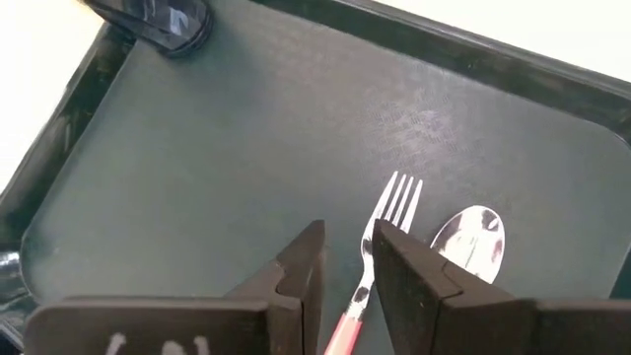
farther one between the point at (613, 167) and the point at (31, 63):
The point at (31, 63)
the point at (11, 299) distance to camera:
27.0 cm
range the point at (11, 299) to the point at (613, 167):
46.7 cm
straight-line distance the point at (479, 67) to the point at (367, 250):
15.1 cm
sensor-to-point at (607, 79) distance:
19.4 cm
range the point at (31, 63) to the point at (155, 282):
28.1 cm
the point at (479, 67) observed depth:
22.3 cm
the point at (367, 250) depth value:
22.2 cm
